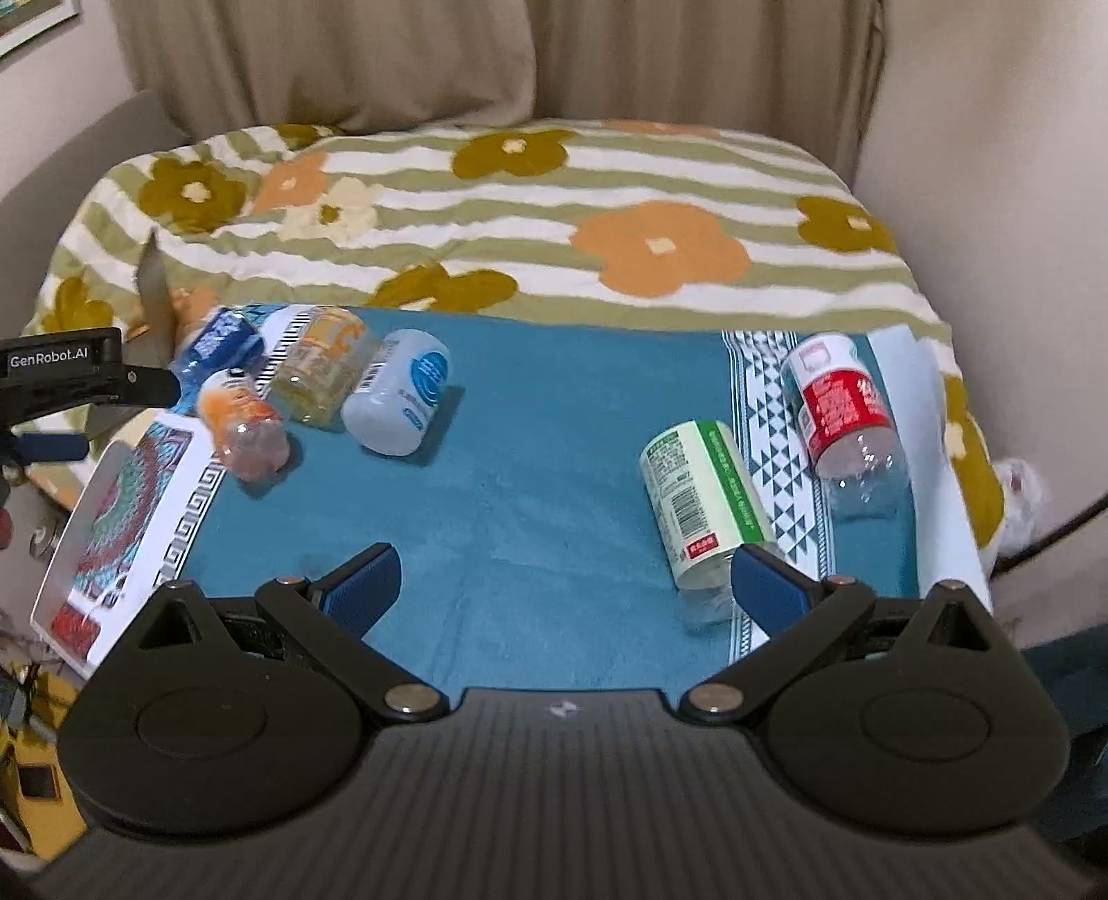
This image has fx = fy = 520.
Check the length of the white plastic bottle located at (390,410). About 9.0 centimeters.
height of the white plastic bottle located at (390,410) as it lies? About 6.0 centimeters.
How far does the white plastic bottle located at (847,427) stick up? About 6.1 centimeters.
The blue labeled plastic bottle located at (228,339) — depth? About 37.7 centimeters.
